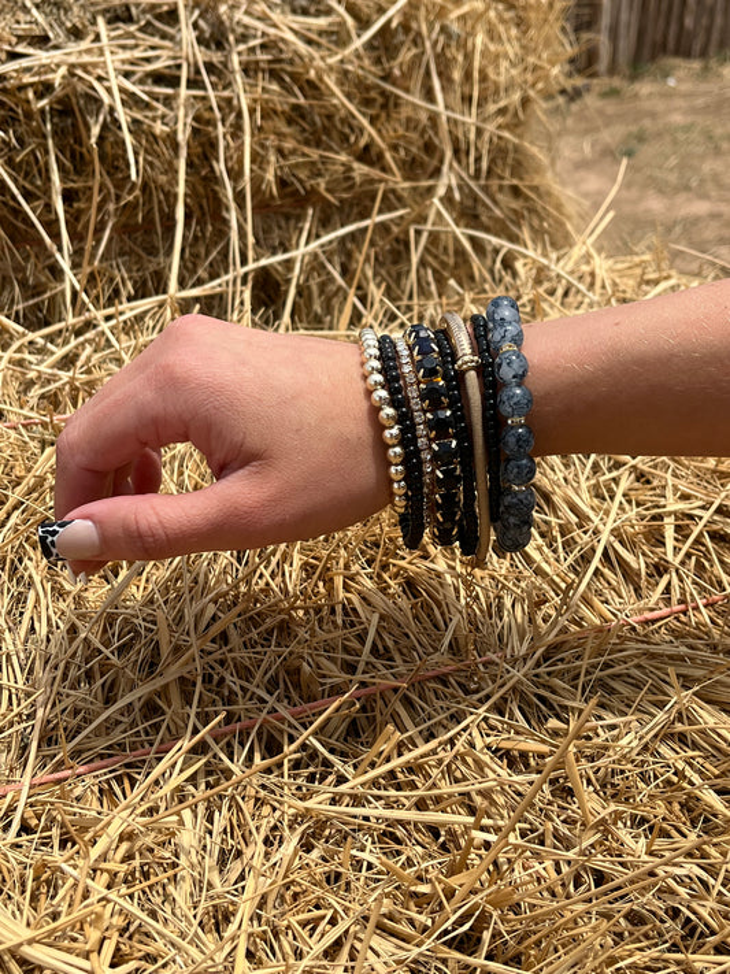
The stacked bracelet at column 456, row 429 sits 13.8 inches from the camera.
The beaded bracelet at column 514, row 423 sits 13.6 inches from the camera.
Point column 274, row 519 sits 13.3 inches from the camera.
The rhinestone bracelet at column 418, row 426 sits 13.7 inches from the camera.
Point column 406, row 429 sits 13.7 inches from the camera.
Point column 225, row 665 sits 15.2 inches from the camera.
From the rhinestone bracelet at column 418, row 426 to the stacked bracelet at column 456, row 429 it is 0.5 inches.
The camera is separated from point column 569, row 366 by 13.7 inches.
